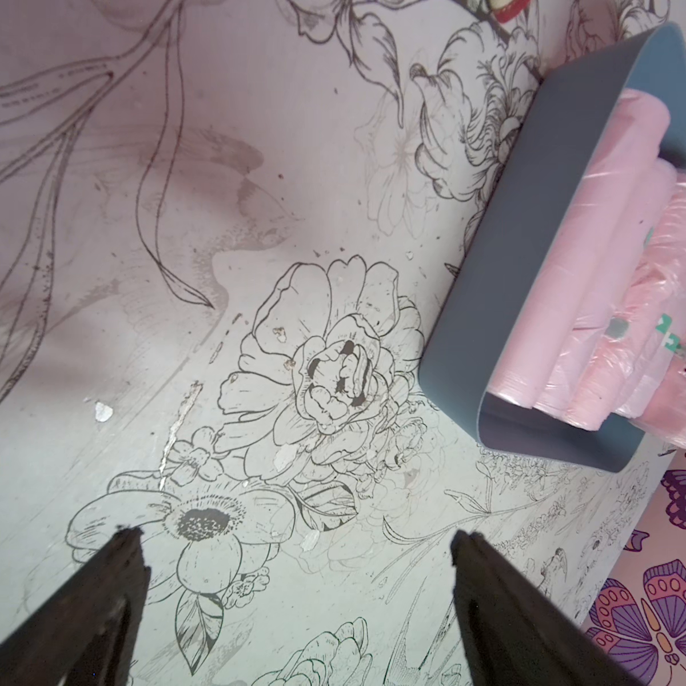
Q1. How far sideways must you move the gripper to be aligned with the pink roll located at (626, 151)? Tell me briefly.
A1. 13.3 centimetres right or so.

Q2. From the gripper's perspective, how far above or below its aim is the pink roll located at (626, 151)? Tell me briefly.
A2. It's 8.0 centimetres up.

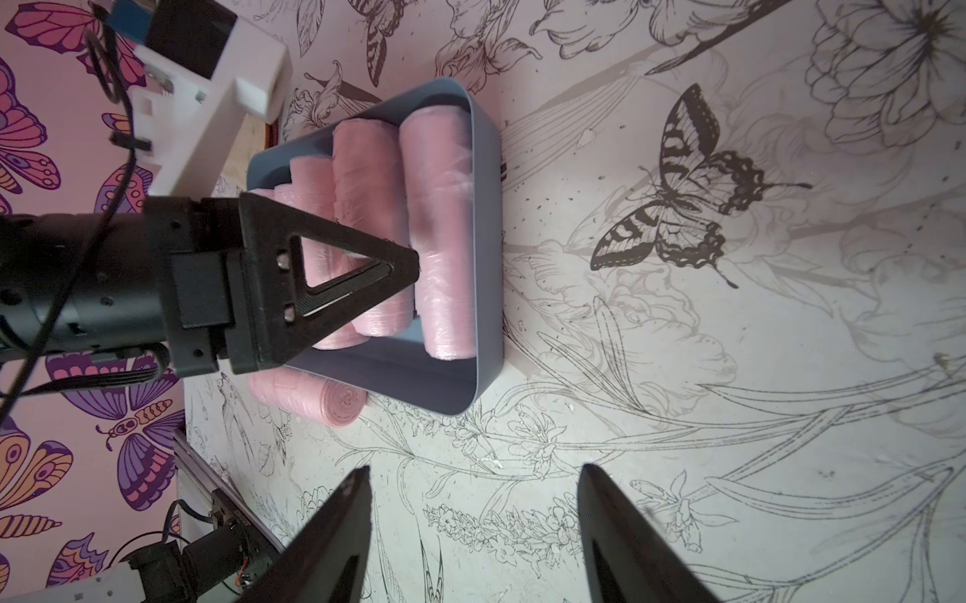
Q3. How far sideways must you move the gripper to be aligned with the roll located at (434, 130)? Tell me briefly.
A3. 2.5 centimetres left or so.

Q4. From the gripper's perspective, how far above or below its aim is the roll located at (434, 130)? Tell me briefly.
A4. It's 8.1 centimetres up.

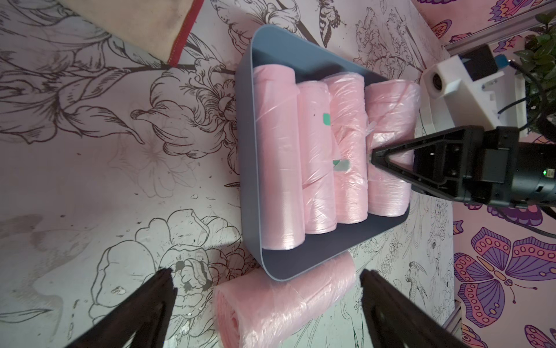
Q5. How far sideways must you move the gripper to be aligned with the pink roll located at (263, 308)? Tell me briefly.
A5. 0.4 centimetres left or so.

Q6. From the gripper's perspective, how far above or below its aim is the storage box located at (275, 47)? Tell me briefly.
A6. It's 10.1 centimetres up.

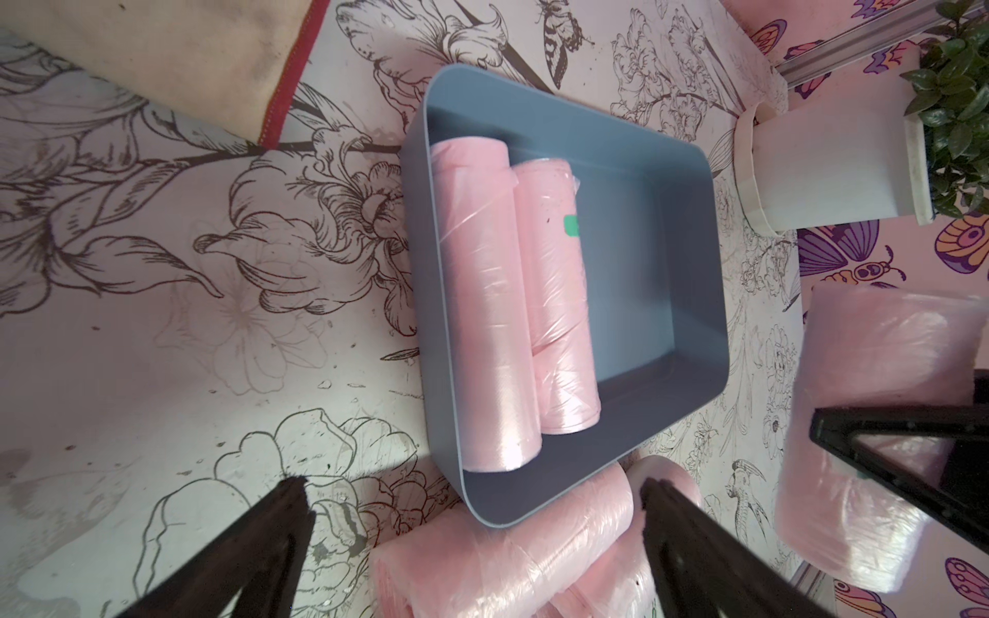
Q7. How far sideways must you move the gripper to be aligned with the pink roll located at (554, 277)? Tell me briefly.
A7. 3.5 centimetres right or so.

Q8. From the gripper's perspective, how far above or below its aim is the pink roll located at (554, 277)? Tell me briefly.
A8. It's 2.4 centimetres up.

